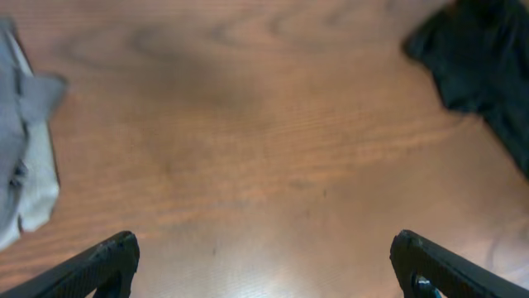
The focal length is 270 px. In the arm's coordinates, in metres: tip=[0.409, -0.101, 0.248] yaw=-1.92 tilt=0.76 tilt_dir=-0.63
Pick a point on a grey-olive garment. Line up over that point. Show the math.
Grey-olive garment: at (31, 92)
Where the gripper would land: (212, 229)
Gap right in the image: about -0.210 m
Gap up in the image: about 0.145 m
Image right, in the arm's axes = (cos(yaw), sin(yaw)) = (cos(-1.92), sin(-1.92)) = (-0.342, -0.940)
Image up, in the arm's axes = (-sin(yaw), cos(yaw)) = (0.940, -0.342)
Move = gap right * image right + gap up * image up = -0.210 * (-0.342, -0.940) + 0.145 * (0.940, -0.342) = (0.208, 0.148) m
Target = tip + move = (0.409, -0.101) + (0.208, 0.148) = (0.617, 0.047) m
Distance to move = sqrt(0.208^2 + 0.148^2) = 0.255 m
Already lined up (within 0.02 m)? 0.255 >= 0.02, so no
